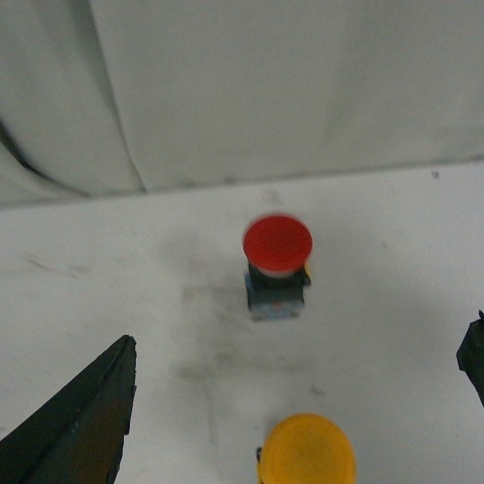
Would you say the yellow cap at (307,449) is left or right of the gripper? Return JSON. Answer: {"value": "right"}
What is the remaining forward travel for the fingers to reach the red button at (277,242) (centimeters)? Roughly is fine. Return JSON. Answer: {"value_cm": 12}
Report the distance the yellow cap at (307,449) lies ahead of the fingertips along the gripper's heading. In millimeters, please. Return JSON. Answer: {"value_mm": 24}
